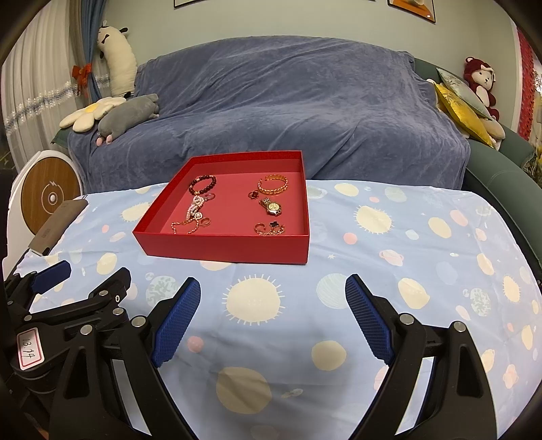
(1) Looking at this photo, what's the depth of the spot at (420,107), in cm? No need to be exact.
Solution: 85 cm
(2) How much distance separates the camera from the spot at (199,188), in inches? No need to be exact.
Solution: 16 in
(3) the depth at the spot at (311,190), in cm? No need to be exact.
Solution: 38 cm
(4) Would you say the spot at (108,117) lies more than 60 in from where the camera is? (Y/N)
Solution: N
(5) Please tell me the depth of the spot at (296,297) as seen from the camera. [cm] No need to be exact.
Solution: 22 cm
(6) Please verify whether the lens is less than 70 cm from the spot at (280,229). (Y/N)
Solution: Y
